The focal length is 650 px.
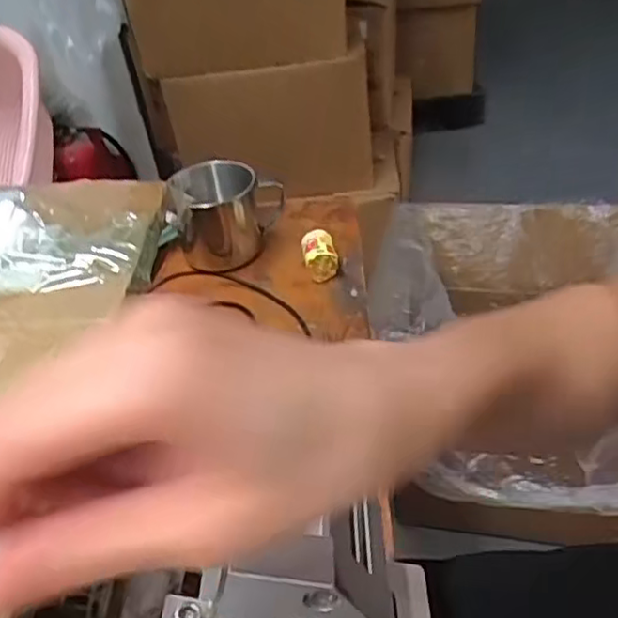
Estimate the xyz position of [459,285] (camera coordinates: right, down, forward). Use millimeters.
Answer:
(271, -41, 1172)

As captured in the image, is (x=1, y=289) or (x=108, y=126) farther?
(x=108, y=126)

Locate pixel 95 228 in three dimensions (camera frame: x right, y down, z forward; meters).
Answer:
(-0.107, -0.040, 0.326)

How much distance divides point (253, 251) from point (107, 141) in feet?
4.577

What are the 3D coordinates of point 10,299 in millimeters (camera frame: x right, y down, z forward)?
(-132, -4, 289)

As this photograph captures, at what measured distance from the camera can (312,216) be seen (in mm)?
609

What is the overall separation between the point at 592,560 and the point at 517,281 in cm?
75.8

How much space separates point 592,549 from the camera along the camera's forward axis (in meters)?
0.484

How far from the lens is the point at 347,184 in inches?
59.38

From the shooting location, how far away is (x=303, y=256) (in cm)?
53.3

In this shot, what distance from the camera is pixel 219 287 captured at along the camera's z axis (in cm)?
51.7

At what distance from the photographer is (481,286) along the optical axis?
3.893 ft

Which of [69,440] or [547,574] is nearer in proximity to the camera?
[69,440]

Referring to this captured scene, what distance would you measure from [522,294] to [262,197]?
0.774 meters

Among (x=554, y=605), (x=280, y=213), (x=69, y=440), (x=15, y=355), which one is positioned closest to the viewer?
(x=69, y=440)

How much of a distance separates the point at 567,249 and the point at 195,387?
110.3 centimetres

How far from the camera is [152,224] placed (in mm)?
337

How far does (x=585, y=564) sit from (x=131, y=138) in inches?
64.49

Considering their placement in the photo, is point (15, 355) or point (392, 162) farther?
point (392, 162)

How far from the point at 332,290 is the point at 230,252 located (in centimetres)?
9.5

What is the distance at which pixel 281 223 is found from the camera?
0.592 m

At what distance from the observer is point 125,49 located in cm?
154.8

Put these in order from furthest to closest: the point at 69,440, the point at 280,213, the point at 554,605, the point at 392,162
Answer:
the point at 392,162 > the point at 280,213 > the point at 554,605 > the point at 69,440
